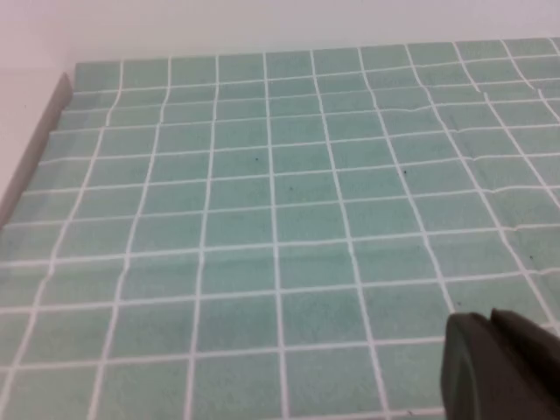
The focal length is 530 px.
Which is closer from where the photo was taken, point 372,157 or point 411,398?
point 411,398

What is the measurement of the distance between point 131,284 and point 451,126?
1.018 ft

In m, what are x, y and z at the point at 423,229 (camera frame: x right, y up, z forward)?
(0.101, -0.010, 0.383)

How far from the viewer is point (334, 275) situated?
36.3 cm

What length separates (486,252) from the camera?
0.35 meters

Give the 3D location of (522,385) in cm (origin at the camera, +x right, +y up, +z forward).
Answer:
(3.7, -2.6, 8.3)

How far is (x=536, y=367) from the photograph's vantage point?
0.09 meters

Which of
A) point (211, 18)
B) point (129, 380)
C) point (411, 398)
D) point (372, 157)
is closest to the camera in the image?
point (411, 398)

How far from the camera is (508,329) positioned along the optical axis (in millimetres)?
103

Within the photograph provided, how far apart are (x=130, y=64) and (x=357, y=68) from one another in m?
0.24

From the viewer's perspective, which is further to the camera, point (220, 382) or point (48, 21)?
point (48, 21)

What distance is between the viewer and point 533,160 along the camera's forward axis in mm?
425

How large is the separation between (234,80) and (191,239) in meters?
0.22

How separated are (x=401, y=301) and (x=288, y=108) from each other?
0.28 metres

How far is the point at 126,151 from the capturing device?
0.51 meters

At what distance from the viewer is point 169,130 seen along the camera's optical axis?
535 millimetres

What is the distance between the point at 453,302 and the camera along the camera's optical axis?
1.072 feet

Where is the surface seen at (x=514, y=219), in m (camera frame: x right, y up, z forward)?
(0.162, -0.002, 0.376)

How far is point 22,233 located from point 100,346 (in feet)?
0.50

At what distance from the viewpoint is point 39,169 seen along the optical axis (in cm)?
49.4

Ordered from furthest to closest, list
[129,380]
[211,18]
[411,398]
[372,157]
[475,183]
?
[211,18] > [372,157] > [475,183] > [129,380] > [411,398]

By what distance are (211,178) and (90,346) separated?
0.19m
